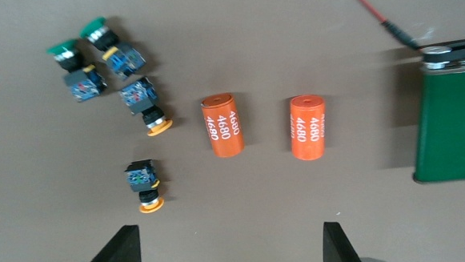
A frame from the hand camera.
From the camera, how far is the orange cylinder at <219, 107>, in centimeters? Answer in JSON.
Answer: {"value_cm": 40.6}
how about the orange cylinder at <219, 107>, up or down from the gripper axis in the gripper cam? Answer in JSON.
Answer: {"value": "up"}
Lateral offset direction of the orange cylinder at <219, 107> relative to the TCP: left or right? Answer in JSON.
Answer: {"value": "left"}
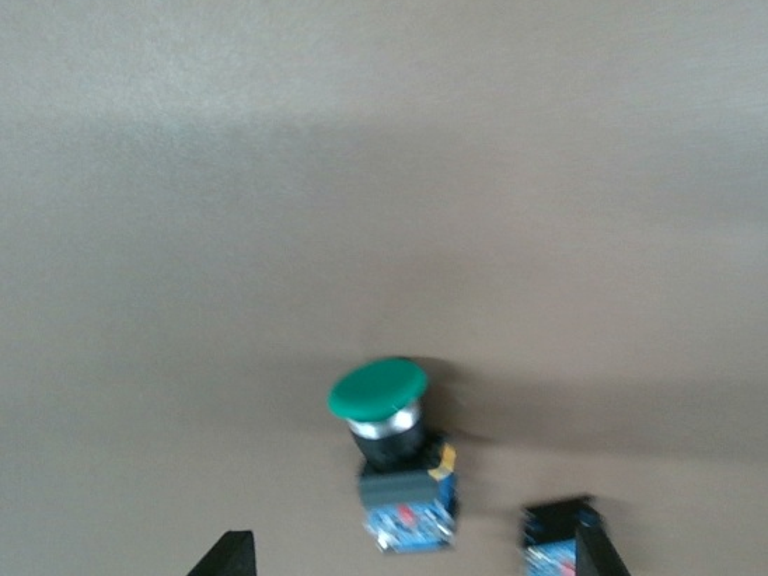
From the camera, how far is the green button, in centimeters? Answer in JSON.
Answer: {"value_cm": 21.0}
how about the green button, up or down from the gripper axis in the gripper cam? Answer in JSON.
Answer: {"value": "up"}
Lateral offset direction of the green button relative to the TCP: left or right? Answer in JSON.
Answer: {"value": "left"}
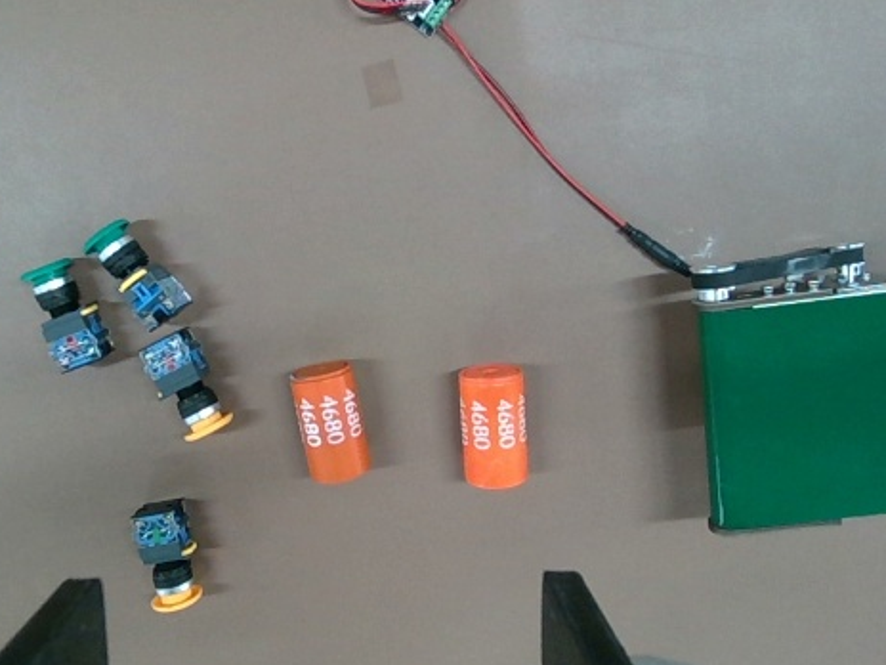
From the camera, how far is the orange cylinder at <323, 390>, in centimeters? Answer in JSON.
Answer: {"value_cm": 51.8}
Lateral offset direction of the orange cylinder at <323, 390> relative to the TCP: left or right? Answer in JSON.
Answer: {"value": "left"}
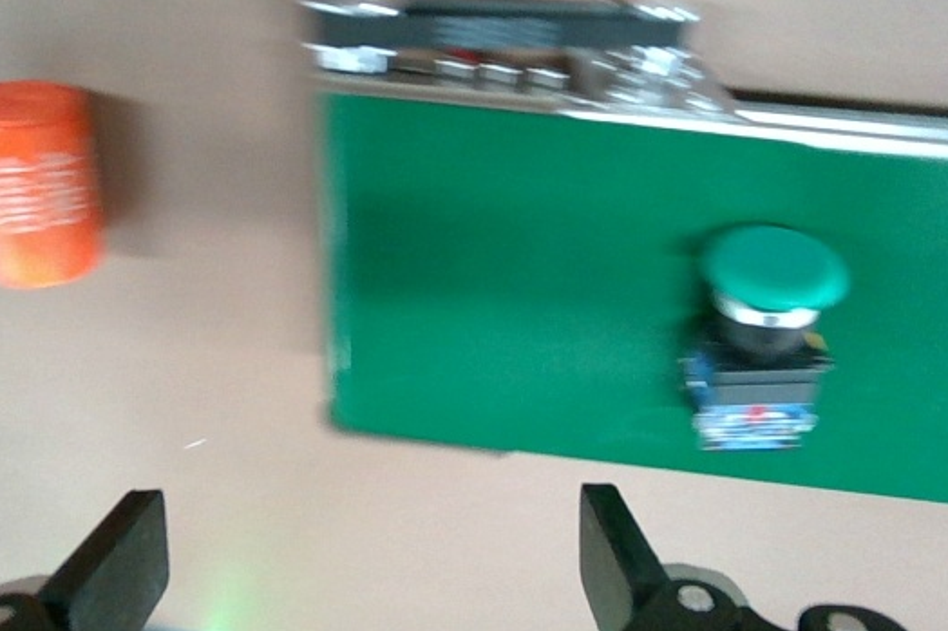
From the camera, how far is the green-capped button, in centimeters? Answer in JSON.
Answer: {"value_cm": 22.2}
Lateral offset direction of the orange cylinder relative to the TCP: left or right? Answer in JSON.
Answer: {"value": "left"}
